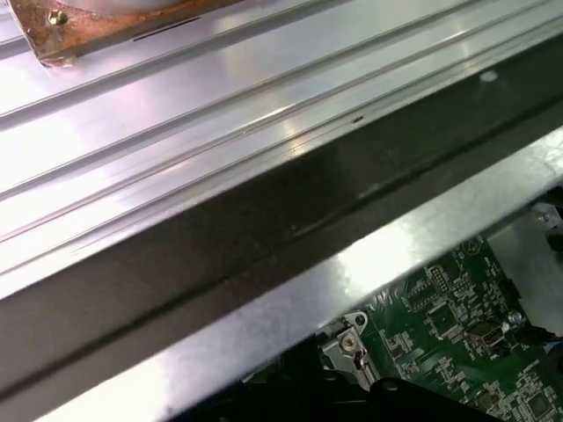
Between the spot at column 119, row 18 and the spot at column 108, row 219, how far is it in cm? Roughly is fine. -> 12 centimetres.
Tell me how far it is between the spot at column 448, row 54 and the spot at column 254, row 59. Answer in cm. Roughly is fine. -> 14 centimetres.
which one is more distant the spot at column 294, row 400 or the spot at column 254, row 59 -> The spot at column 254, row 59.
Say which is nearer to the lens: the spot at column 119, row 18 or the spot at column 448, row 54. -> The spot at column 119, row 18.
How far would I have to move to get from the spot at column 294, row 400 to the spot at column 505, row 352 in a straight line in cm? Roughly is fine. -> 17 centimetres.
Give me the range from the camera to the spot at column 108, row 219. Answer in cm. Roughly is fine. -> 19 centimetres.
